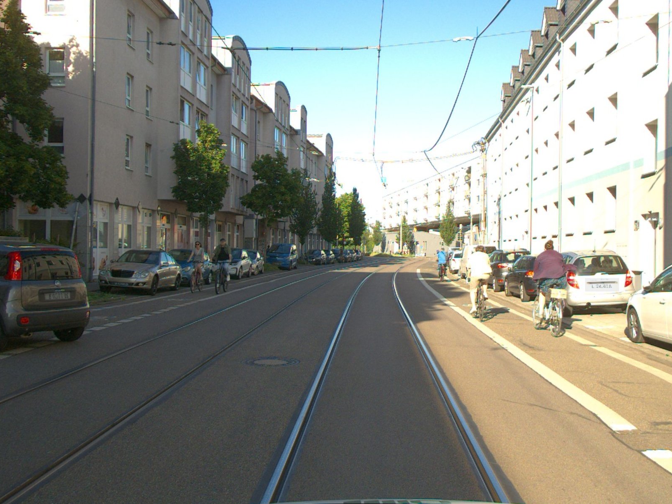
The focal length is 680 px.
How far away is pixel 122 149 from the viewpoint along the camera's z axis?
100ft

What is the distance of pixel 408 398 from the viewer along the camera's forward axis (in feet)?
22.9

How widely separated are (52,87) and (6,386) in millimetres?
22582

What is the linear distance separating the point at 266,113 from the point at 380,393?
53840 millimetres

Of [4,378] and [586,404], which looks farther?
[4,378]

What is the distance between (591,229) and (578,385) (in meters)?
20.3

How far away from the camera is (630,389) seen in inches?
308

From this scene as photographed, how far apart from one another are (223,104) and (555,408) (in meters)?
42.4

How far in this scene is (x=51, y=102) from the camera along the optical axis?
90.2ft

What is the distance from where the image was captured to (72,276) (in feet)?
33.3

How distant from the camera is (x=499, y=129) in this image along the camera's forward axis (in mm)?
51644

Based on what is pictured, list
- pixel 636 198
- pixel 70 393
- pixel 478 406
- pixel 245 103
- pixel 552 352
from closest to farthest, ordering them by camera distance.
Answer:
pixel 478 406 → pixel 70 393 → pixel 552 352 → pixel 636 198 → pixel 245 103

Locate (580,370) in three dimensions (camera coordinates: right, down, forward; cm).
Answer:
(327, 151, 896)

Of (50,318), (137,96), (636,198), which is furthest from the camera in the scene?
(137,96)

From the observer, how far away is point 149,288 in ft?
74.2

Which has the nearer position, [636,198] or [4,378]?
[4,378]

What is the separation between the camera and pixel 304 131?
71969 mm

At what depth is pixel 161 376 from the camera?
8.23 m

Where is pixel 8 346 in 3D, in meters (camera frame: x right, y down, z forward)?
(-4.51, 1.24, 9.53)

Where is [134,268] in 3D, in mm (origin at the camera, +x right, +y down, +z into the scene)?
(-6654, 513, 22721)

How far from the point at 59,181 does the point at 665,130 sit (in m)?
18.8

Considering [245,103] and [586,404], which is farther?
[245,103]

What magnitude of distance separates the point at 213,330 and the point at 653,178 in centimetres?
1459
